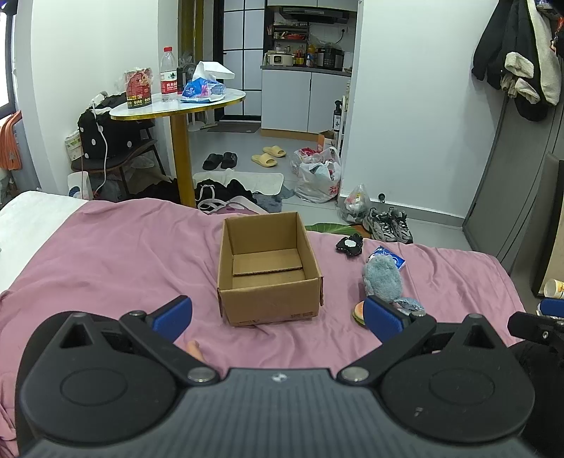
Estimate the true distance between the spot at (230, 285) and the spot at (146, 299). (Unit: cm) A rough figure will do. Say it as you would aloud.
seventeen centimetres
the depth at the spot at (230, 285)? (Unit: cm) A rough figure will do. Say it as you would aloud.
forty-eight centimetres
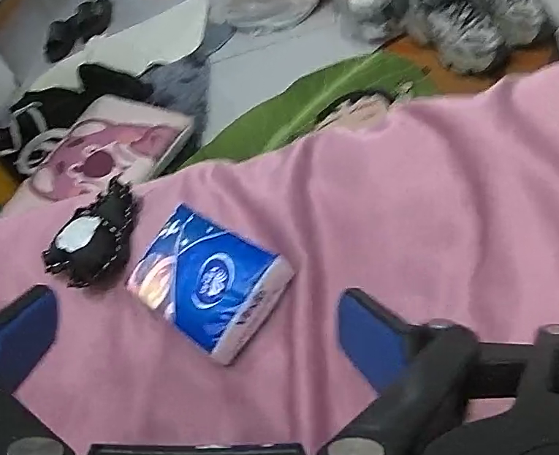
Estimate the true distance between the spot at (497, 300) and the spot at (156, 158). (Unit: cm) A rough figure will do. Say it as you would aloud.
ninety centimetres
the depth at the spot at (497, 300)? (Unit: cm) A rough figure will do. Say it as you would aloud.
twenty centimetres
